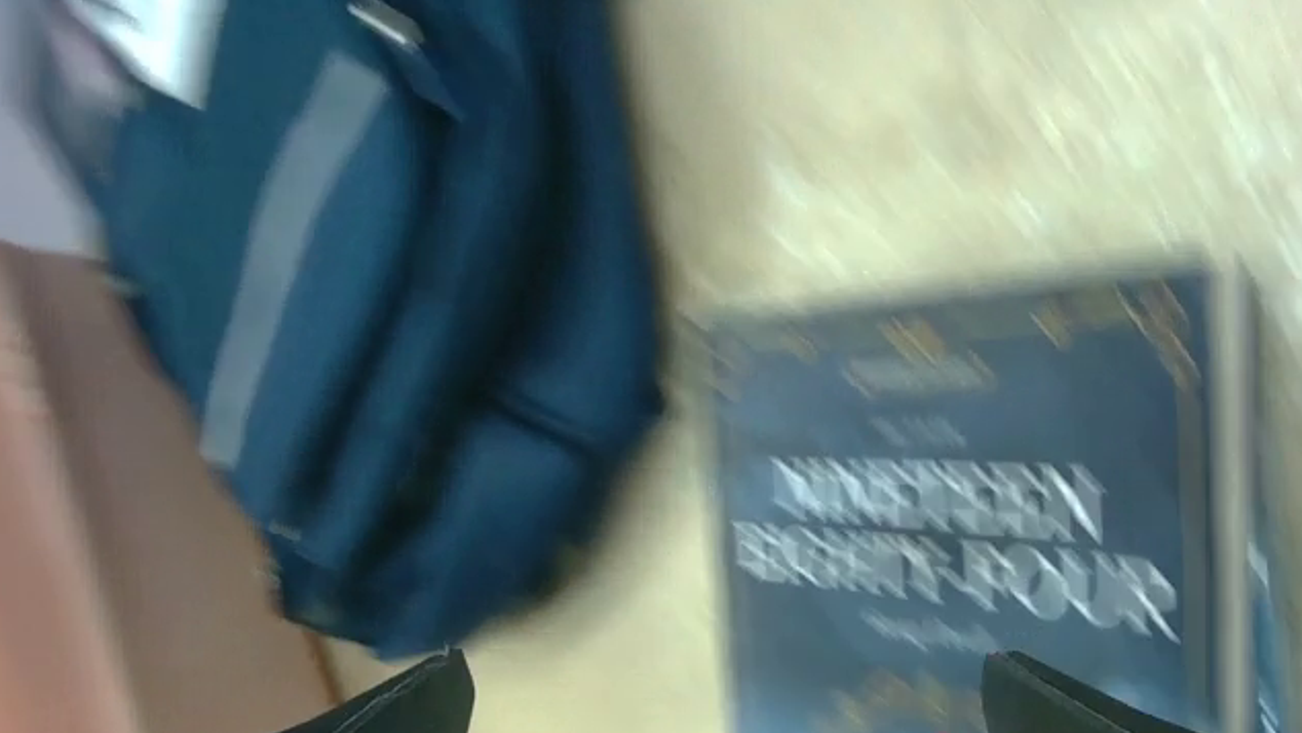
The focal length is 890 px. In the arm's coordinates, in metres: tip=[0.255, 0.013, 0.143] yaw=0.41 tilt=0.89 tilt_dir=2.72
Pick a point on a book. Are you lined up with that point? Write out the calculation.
Book: pixel (984, 559)
Going straight down, the gripper lands at: (970, 557)
Gap right in the picture ≈ 0.004 m
Gap up in the picture ≈ 0.001 m
Picture right, in the arm's axes = (cos(yaw), sin(yaw)) = (cos(0.41), sin(0.41)) = (0.917, 0.399)
Picture up, in the arm's axes = (-sin(yaw), cos(yaw)) = (-0.399, 0.917)
Move = gap right × picture right + gap up × picture up = 0.004 × (0.917, 0.399) + 0.001 × (-0.399, 0.917) = (0.003, 0.003) m
Target = tip + move = (0.255, 0.013) + (0.003, 0.003) = (0.258, 0.016) m
Length of the move = √(0.003² + 0.003²) = 0.004 m
Lined up (within 0.02 m)? 0.004 < 0.02, so yes
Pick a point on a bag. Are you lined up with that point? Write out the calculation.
Bag: pixel (409, 292)
Going straight down, the gripper lands at: (970, 557)
Gap right in the picture ≈ -0.183 m
Gap up in the picture ≈ 0.069 m
Picture right, in the arm's axes = (cos(yaw), sin(yaw)) = (cos(0.41), sin(0.41)) = (0.917, 0.399)
Picture up, in the arm's axes = (-sin(yaw), cos(yaw)) = (-0.399, 0.917)
Move = gap right × picture right + gap up × picture up = -0.183 × (0.917, 0.399) + 0.069 × (-0.399, 0.917) = (-0.195, -0.010) m
Target = tip + move = (0.255, 0.013) + (-0.195, -0.010) = (0.060, 0.003) m
Length of the move = √((-0.195)² + (-0.010)²) = 0.195 m
Lined up (within 0.02 m)? 0.195 ≥ 0.02, so no
